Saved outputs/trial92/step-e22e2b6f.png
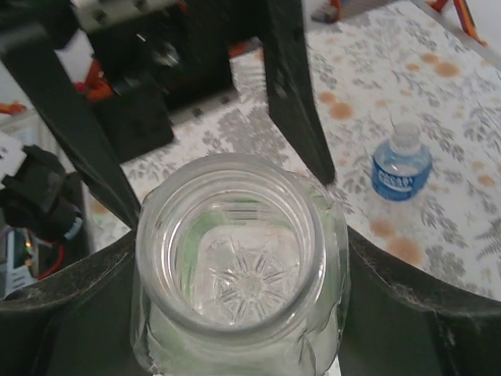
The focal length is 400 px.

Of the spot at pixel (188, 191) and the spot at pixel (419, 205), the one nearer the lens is the spot at pixel (188, 191).
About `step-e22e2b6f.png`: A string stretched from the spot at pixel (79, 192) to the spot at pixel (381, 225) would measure 46.0 centimeters.
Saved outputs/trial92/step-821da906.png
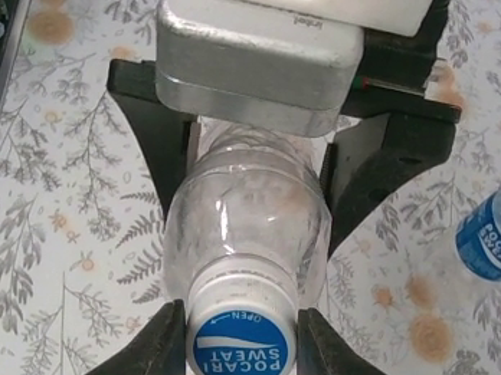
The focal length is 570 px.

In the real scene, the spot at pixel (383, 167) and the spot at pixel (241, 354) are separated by 9.5 centimeters, point to point.
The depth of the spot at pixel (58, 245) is 43.3 centimeters.
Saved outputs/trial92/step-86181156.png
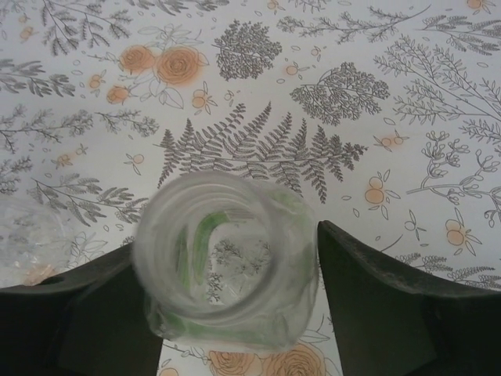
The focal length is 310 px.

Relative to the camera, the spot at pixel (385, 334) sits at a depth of 7.2 centimeters.
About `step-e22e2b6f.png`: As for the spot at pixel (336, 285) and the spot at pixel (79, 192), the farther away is the spot at pixel (79, 192).
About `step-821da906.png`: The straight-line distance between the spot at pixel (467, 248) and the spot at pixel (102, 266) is 27.8 centimeters.
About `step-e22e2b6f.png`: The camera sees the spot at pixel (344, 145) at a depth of 61.6 centimeters.
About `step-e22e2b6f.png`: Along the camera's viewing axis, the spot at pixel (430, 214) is 52.7 centimeters out.
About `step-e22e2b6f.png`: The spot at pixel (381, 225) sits 52.9 centimeters from the camera.
